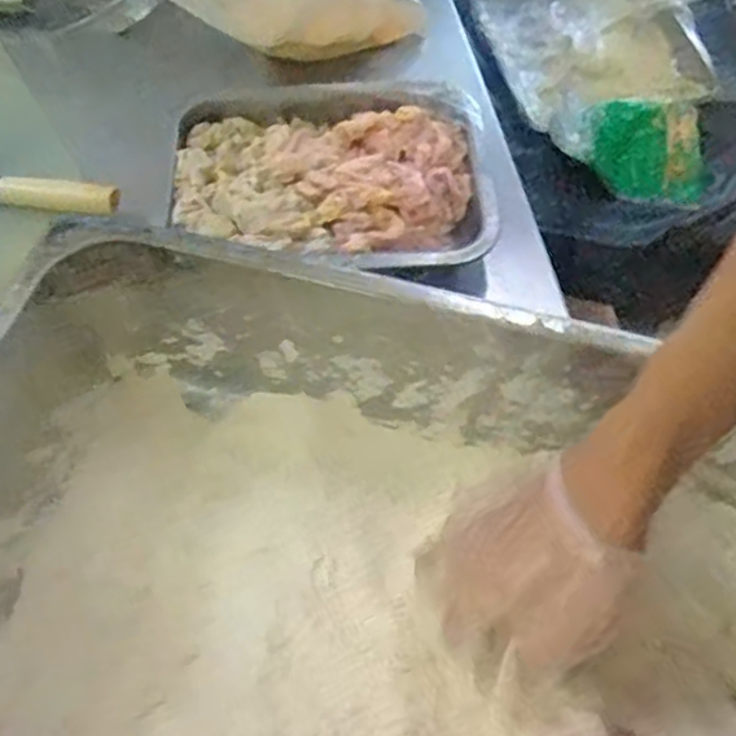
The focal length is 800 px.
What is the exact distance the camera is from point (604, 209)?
1051mm

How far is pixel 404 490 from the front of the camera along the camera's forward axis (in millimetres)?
526

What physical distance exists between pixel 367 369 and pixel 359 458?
6.9 cm

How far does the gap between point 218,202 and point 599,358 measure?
31.0cm

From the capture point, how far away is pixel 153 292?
0.488 m

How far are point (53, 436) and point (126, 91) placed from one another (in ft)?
1.445

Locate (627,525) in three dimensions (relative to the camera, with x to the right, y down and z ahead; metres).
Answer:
(0.111, 0.067, 0.363)

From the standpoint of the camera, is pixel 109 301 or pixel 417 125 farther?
pixel 417 125

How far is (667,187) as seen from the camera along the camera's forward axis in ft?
3.521

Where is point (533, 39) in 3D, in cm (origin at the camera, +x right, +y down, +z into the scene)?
(25.3, -50.2, 120.9)

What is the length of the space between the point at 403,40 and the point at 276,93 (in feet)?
0.505

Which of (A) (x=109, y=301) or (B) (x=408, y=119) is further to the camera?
(B) (x=408, y=119)

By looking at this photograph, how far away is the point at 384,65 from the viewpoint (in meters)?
0.741

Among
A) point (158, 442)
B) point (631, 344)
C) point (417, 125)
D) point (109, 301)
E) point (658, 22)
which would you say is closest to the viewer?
point (631, 344)

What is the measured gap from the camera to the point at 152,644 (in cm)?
48.5

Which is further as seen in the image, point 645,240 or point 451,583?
point 645,240

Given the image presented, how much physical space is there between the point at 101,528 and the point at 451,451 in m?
0.229

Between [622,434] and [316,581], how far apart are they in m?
0.218

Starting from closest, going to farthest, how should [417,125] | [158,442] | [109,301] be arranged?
1. [109,301]
2. [158,442]
3. [417,125]

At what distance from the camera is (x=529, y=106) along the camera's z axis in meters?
1.122

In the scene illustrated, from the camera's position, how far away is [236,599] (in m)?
0.500

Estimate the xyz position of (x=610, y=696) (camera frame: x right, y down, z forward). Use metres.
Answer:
(0.115, 0.155, 0.410)

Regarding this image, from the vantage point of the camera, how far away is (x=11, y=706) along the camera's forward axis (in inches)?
17.92
